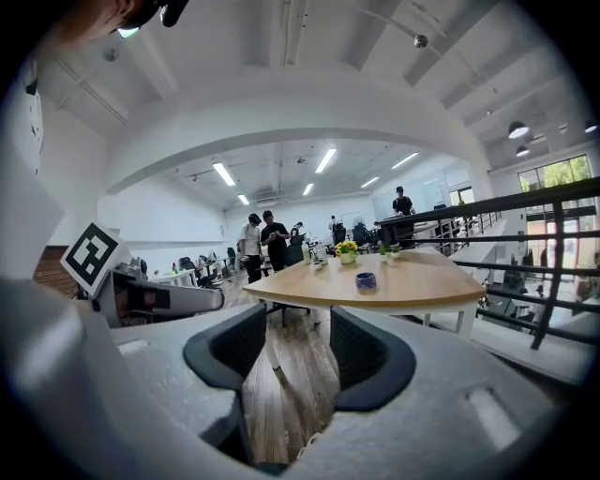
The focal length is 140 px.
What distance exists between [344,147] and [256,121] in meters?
3.396

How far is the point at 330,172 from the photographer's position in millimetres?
5245

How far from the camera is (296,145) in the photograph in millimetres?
3387

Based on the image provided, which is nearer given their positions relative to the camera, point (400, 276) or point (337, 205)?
point (400, 276)

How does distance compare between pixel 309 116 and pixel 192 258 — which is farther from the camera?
pixel 192 258

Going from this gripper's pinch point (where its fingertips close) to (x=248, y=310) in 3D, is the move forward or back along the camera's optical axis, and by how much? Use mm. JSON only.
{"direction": "back", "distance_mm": 26}

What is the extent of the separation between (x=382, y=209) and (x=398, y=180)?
4.461ft

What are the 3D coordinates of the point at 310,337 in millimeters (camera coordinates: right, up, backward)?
(109, -993, -1247)

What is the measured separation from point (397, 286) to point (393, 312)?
126 millimetres

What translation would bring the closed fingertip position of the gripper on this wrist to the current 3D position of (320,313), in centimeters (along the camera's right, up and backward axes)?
(26.3, -90.5, -154.7)

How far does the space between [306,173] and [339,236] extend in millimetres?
2989

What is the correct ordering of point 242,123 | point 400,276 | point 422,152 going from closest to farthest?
1. point 400,276
2. point 242,123
3. point 422,152

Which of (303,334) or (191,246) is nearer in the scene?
(303,334)

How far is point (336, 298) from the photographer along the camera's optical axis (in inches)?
20.87

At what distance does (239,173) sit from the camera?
4.113 m

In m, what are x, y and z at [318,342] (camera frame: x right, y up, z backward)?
(0.173, -0.988, -1.151)

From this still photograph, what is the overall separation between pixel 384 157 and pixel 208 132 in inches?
217.33

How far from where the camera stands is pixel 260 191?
224.30 inches

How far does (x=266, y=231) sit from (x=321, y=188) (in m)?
3.943

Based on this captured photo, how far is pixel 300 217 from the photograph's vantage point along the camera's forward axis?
5.693 m

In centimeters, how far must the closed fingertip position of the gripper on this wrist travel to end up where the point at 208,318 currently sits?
6.1

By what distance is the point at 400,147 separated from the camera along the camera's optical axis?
362.9 centimetres

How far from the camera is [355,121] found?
1394 millimetres

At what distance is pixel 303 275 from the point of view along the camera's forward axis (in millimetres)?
964

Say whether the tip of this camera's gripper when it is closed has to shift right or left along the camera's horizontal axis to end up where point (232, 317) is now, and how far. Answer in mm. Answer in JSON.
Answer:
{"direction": "left", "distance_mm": 31}

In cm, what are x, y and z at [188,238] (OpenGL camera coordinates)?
(-331.4, -3.0, -361.9)

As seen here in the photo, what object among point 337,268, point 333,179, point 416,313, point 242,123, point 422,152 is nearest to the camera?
point 416,313
